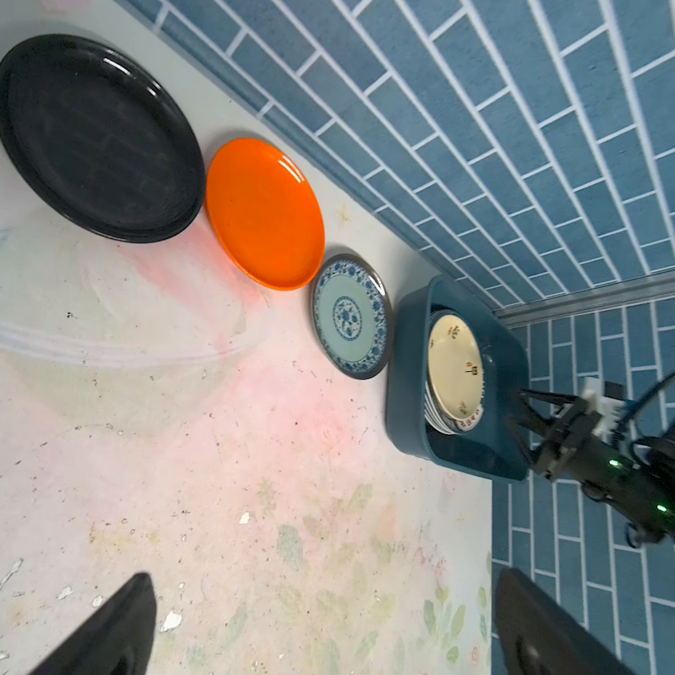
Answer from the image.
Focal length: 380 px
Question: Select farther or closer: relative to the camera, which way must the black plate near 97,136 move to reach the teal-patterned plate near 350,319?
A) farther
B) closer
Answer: A) farther

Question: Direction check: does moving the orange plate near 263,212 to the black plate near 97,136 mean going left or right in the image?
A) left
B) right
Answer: A) left

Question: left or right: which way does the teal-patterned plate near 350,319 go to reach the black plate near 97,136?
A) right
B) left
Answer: B) left

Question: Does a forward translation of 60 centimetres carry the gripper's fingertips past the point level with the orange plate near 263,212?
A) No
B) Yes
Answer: B) Yes

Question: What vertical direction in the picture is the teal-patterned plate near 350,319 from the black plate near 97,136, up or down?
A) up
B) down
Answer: B) down

